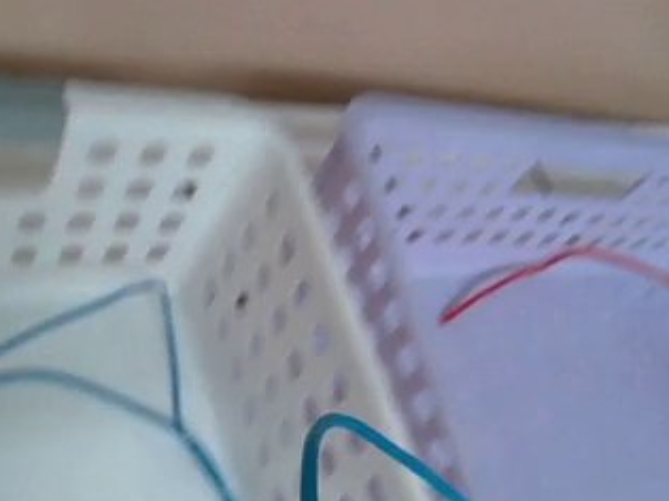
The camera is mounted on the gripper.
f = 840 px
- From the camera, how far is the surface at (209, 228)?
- 0.271 m
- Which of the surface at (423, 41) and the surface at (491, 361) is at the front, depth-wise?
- The surface at (491, 361)
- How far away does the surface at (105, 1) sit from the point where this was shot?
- 0.315 m
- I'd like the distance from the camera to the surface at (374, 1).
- 0.374 m
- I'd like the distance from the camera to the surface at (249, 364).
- 0.261 m
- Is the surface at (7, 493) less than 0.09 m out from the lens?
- No
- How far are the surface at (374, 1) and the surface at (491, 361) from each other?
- 0.162 m
